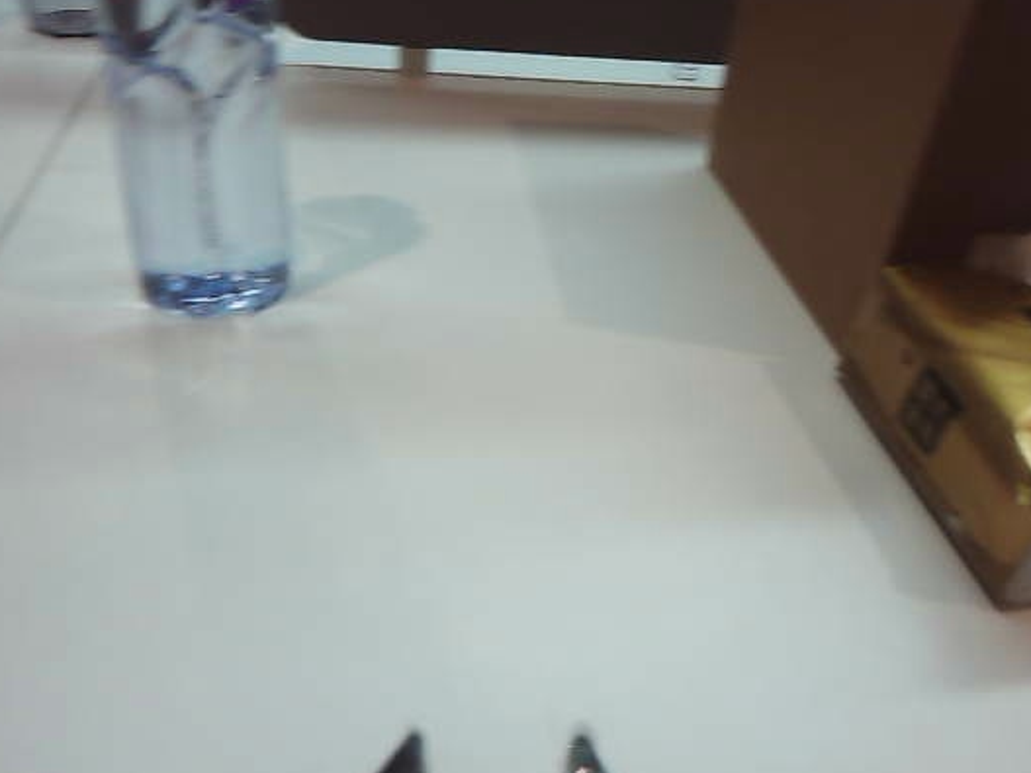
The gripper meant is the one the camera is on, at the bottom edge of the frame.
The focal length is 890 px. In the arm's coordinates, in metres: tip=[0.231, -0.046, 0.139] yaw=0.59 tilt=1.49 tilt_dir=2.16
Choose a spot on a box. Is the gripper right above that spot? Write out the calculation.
Box: pixel (879, 120)
Spot straight below the gripper: below the image
Error right in the image ≈ 0.131 m
Error up in the image ≈ 0.323 m
Image right, in the arm's axes = (cos(yaw), sin(yaw)) = (cos(0.59), sin(0.59)) = (0.831, 0.556)
Image up, in the arm's axes = (-sin(yaw), cos(yaw)) = (-0.556, 0.831)
Move = error right · image right + error up · image up = 0.131 · (0.831, 0.556) + 0.323 · (-0.556, 0.831) = (-0.071, 0.341) m
New position = tip + move = (0.231, -0.046) + (-0.071, 0.341) = (0.160, 0.295) m
Length of the move = √((-0.071)² + 0.341²) = 0.348 m
Lined up (within 0.02 m)? 0.348 ≥ 0.02, so no
